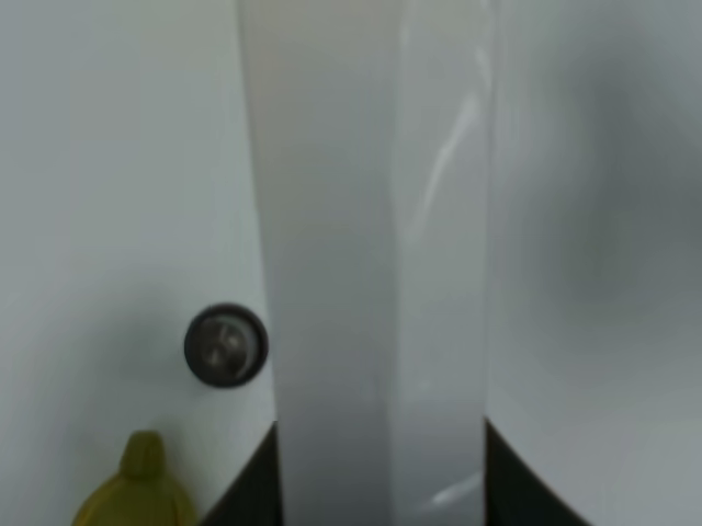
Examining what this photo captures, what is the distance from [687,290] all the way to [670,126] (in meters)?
0.068

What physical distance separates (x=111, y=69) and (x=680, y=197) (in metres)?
0.231

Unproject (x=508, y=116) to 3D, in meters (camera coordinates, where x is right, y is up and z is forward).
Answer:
(0.064, 0.058, 0.270)

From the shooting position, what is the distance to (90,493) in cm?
23.9

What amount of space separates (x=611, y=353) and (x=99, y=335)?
195 millimetres

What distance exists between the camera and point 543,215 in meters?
0.267

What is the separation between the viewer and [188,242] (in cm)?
25.2

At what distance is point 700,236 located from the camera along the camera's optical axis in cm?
27.0

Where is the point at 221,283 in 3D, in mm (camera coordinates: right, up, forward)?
(-48, -9, 251)

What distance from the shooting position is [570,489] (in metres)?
0.254

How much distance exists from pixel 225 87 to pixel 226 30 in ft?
0.077

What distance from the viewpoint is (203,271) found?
251mm

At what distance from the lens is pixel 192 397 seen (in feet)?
0.808

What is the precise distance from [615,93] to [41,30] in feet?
0.752

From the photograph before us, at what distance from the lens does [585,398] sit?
25.9 centimetres

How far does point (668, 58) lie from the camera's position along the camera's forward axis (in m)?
0.280

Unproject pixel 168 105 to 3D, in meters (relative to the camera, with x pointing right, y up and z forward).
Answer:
(-0.070, 0.059, 0.259)

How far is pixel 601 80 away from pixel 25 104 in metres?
0.227
